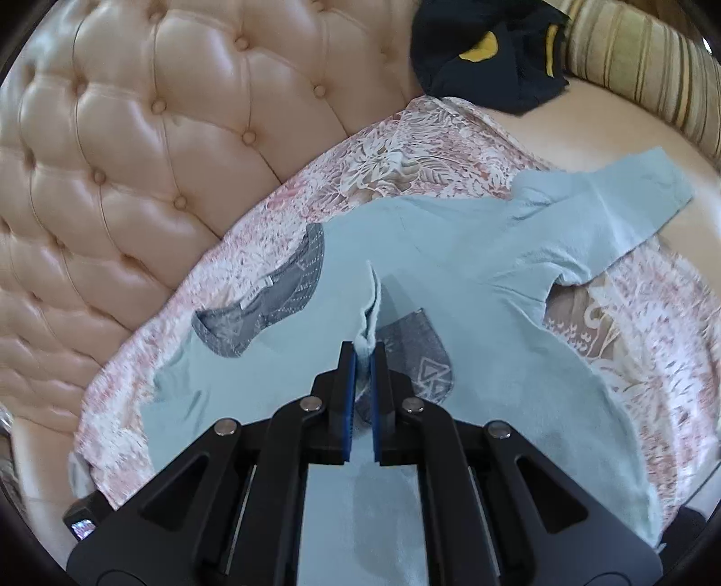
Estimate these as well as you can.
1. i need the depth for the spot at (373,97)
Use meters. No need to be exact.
0.38 m.
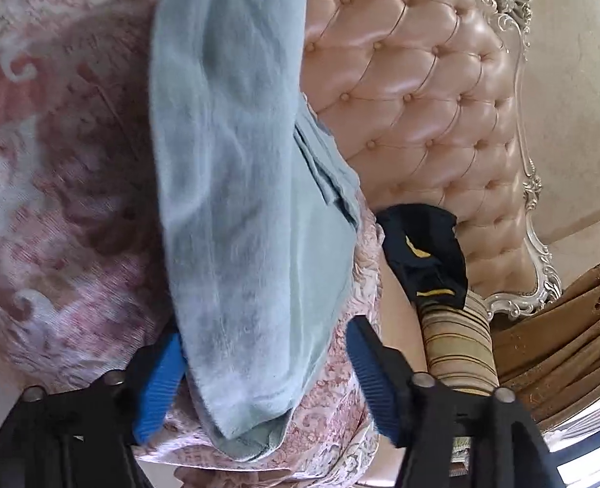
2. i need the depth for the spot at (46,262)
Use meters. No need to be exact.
0.09 m.
